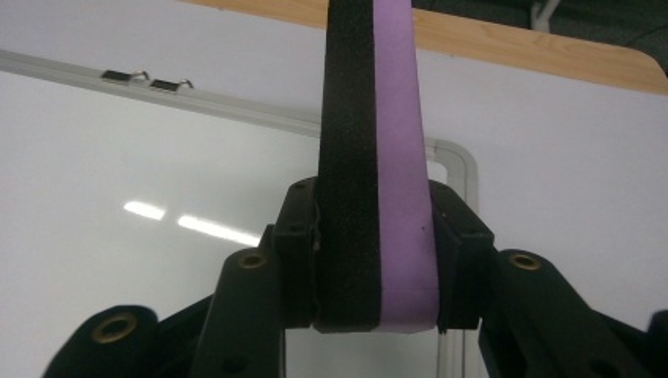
camera range to the point at (158, 111):
21 cm
the point at (493, 139) camera range:
23 cm
the point at (651, 238) depth beyond the point at (407, 353):
5 cm
more distant: the point at (445, 134) or the point at (359, 191):
the point at (445, 134)
the point at (22, 46) camera distance:
25 cm
